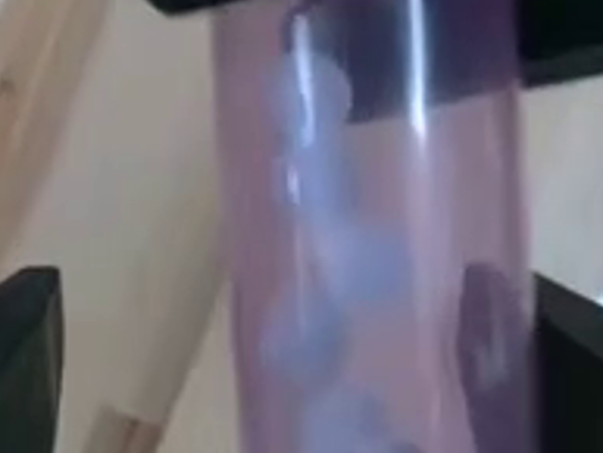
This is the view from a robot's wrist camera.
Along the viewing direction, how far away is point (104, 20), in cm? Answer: Roughly 37.1 cm.
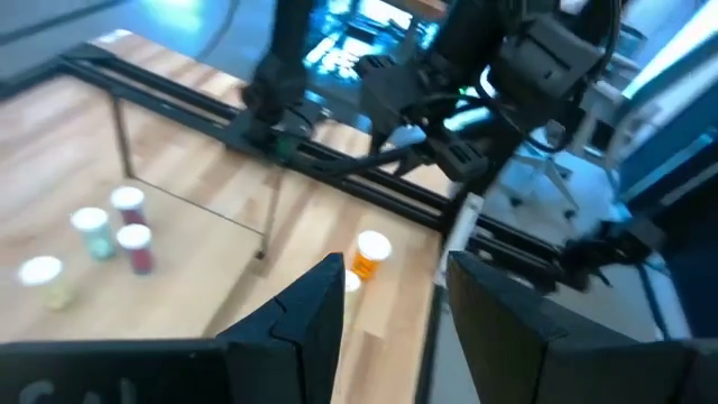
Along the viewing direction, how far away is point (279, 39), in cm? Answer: Roughly 51.6 cm.
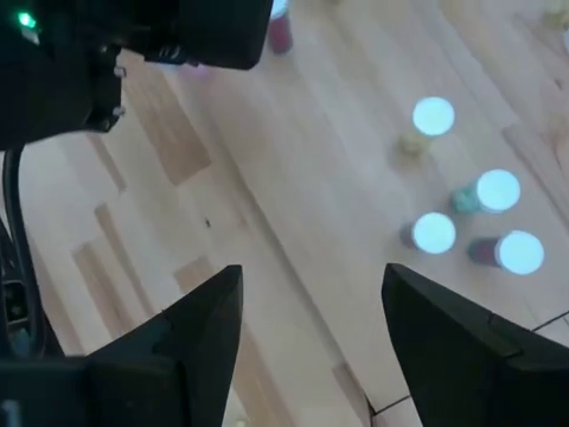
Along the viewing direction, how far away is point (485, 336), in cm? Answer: Roughly 6.5 cm.
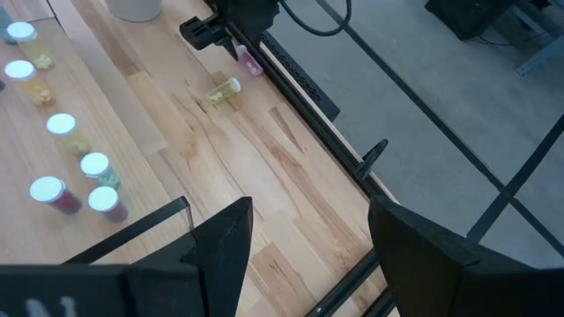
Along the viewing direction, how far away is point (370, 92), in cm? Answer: Roughly 190.9 cm.
